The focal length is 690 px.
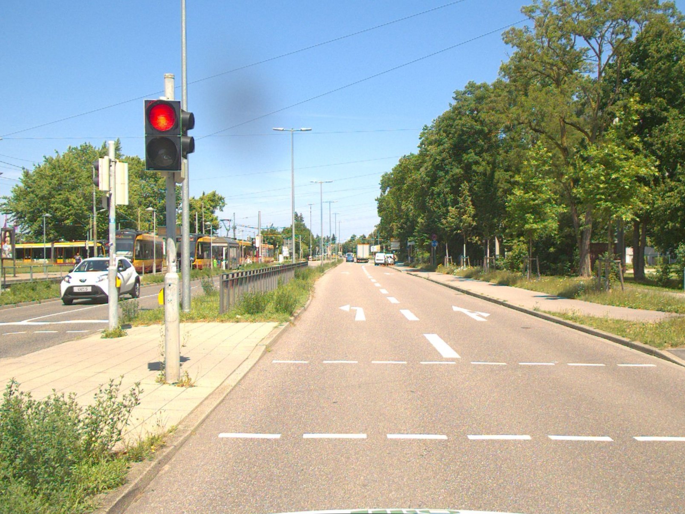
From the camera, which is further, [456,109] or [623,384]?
[456,109]

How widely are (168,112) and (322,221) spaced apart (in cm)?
6392

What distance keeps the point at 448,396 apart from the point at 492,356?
331 cm

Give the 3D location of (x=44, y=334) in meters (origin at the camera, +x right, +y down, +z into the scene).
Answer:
(-6.03, 1.50, 14.24)

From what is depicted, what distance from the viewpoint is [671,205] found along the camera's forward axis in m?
31.0

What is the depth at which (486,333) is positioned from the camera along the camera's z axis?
13.4 metres

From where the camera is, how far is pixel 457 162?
194 feet

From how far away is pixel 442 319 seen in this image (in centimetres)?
1630

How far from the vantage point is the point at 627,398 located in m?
7.37

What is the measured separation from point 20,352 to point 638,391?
9.55 m

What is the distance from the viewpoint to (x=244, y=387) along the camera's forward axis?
7.97m

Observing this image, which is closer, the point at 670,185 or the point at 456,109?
the point at 670,185

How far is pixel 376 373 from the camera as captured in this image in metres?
8.87

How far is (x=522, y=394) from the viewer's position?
24.9 ft

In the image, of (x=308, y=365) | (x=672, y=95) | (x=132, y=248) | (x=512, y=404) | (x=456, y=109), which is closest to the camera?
(x=512, y=404)

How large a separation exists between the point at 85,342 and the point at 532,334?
821 cm

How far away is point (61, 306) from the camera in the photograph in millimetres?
23131

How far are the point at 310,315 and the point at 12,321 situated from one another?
24.9 feet

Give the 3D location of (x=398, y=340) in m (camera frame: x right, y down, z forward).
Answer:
(0.99, 1.41, 12.13)

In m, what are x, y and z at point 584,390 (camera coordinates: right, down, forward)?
(2.75, 1.45, 7.76)

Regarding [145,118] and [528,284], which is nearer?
[145,118]

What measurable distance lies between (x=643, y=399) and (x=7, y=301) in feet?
67.8

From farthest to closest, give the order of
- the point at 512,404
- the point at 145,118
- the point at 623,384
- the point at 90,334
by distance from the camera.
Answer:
the point at 90,334 > the point at 623,384 > the point at 145,118 > the point at 512,404
